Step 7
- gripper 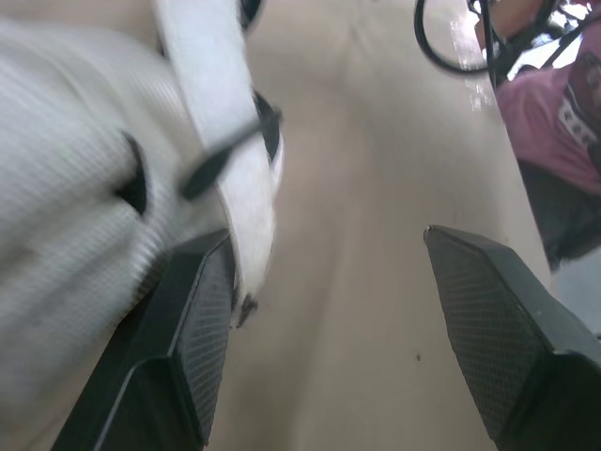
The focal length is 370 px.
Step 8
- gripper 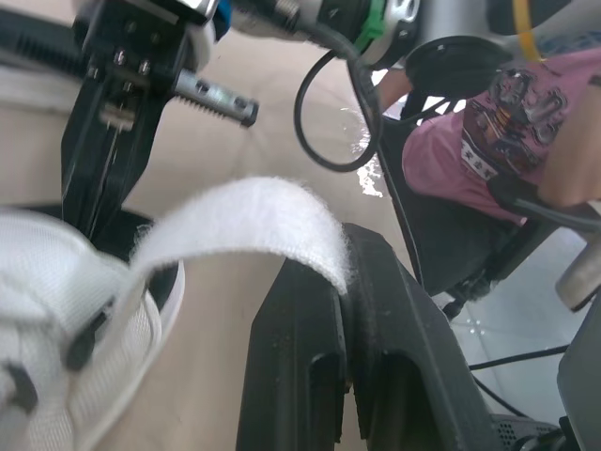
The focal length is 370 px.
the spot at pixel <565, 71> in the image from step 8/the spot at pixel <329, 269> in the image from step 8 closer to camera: The spot at pixel <329, 269> in the image from step 8
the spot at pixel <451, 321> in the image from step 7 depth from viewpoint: 3.5 in
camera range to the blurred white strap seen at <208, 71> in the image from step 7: 3.2 in
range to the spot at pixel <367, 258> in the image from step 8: 2.7 in
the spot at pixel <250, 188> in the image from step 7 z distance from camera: 3.5 in
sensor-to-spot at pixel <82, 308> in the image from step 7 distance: 2.4 in
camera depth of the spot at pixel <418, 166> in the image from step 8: 35.8 in
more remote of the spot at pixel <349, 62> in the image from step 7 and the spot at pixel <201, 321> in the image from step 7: The spot at pixel <349, 62> in the image from step 7
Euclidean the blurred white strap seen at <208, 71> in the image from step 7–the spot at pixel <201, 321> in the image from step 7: 2.1 in
